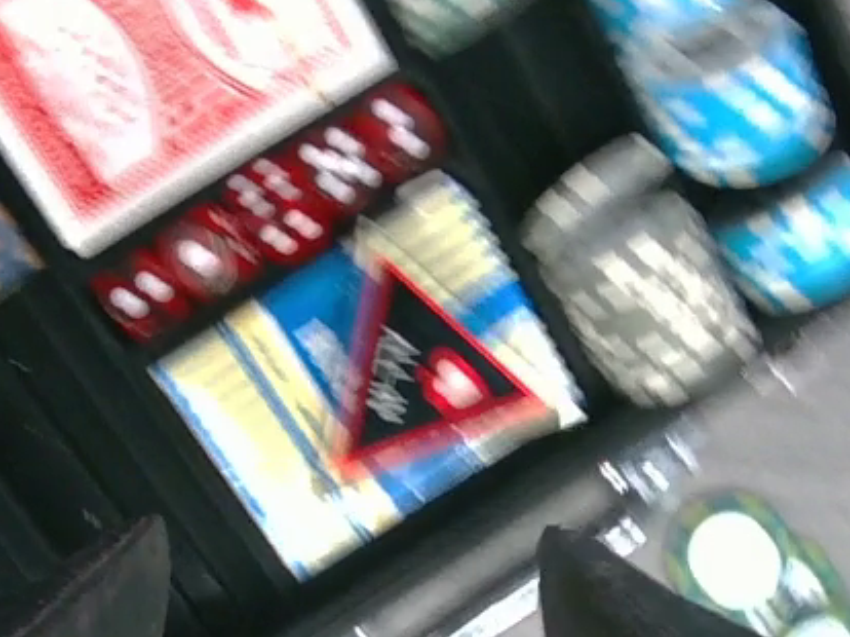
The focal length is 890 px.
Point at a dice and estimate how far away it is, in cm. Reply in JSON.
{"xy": [399, 126], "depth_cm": 21.9}
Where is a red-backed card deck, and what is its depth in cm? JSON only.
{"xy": [138, 54], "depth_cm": 20.8}
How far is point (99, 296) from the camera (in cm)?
21.9
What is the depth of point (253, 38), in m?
0.21
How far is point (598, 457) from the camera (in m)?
0.23
